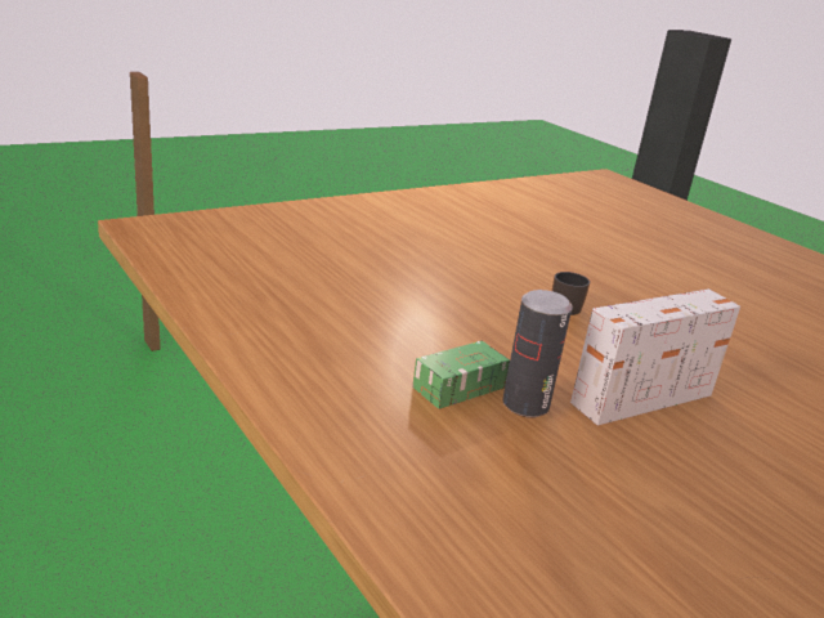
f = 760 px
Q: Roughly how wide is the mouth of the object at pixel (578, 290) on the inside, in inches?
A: 1.8
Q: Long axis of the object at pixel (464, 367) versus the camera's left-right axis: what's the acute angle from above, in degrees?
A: 36
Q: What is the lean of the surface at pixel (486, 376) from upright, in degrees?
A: 0
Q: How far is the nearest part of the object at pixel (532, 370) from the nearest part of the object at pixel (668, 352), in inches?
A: 1.2
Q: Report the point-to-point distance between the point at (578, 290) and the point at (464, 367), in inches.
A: 11.6
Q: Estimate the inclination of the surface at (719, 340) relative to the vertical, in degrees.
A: 0
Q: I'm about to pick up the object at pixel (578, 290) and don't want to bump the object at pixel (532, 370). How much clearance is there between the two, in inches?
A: 9.2
